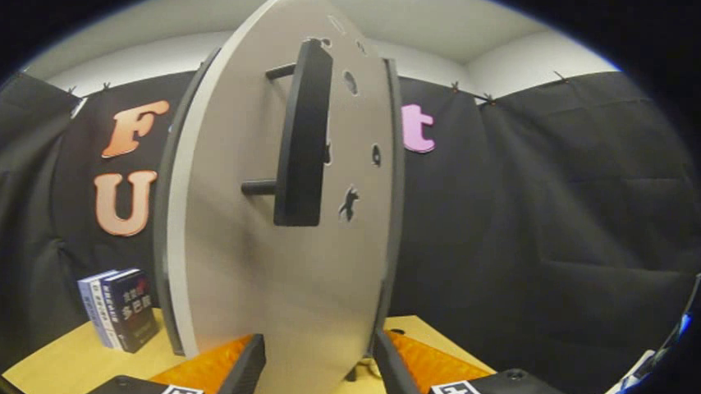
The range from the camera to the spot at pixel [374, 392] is 36.4 centimeters.
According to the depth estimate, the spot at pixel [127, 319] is 41.9 centimeters from the camera.
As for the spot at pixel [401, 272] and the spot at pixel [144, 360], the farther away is the spot at pixel [401, 272].
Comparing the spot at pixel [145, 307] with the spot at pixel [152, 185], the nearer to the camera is the spot at pixel [145, 307].
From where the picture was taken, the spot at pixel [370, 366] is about 45.3 centimeters away.
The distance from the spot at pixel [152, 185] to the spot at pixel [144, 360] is 70.6 centimeters.
